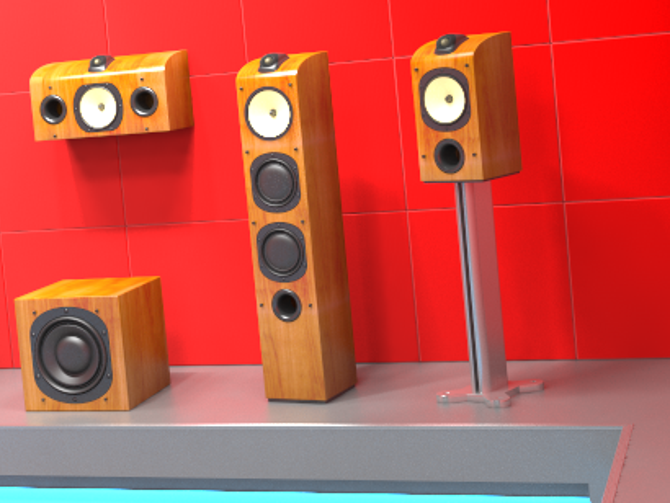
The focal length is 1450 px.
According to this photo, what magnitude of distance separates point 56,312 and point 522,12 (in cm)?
173

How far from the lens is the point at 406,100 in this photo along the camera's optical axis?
15.4ft

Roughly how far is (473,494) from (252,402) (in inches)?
28.0

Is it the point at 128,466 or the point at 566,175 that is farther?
the point at 566,175

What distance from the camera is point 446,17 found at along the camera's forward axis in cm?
463

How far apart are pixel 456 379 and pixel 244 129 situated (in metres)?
1.01

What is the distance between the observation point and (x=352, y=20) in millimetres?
4710

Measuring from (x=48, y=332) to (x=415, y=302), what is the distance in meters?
1.20

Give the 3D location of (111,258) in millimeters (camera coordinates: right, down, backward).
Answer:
(-784, 27, -5065)

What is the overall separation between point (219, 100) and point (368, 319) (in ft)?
2.90

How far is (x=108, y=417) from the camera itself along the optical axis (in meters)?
4.40

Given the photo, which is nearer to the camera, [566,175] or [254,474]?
[254,474]

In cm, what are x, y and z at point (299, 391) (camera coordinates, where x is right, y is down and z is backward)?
(-11, 42, -439)

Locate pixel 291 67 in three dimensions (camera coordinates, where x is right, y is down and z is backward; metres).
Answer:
(-0.13, -0.54, -4.25)

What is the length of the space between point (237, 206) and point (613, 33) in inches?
53.2

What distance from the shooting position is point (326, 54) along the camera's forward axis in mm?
4404

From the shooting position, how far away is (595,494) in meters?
3.94

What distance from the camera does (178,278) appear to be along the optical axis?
5.01m

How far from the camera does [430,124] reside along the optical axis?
4.16m

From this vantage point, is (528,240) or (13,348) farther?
(13,348)

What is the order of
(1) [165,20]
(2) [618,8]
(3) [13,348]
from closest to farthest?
(2) [618,8] < (1) [165,20] < (3) [13,348]

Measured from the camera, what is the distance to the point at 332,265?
14.5 ft

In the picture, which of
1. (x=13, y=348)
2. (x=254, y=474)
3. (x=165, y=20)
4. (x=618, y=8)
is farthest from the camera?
(x=13, y=348)
